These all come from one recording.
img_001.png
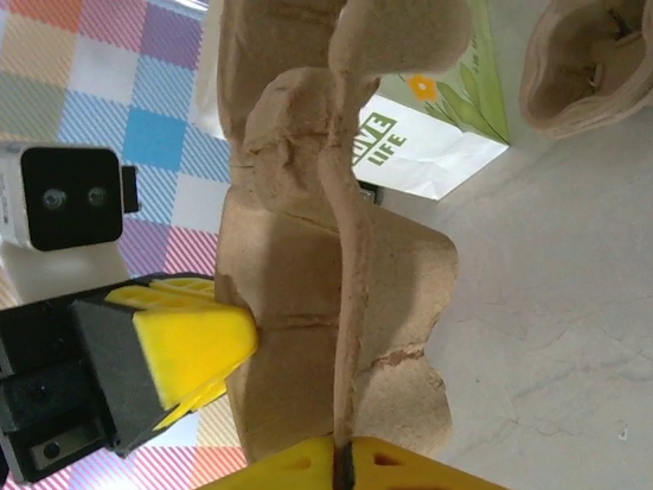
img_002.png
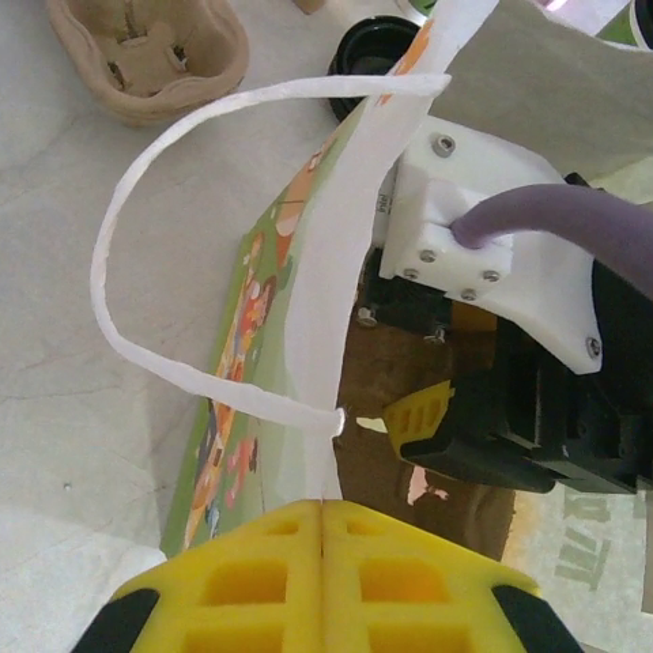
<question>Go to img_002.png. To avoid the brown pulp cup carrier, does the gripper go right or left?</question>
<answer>Right.</answer>
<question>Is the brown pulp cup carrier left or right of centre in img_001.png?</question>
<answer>Right.</answer>
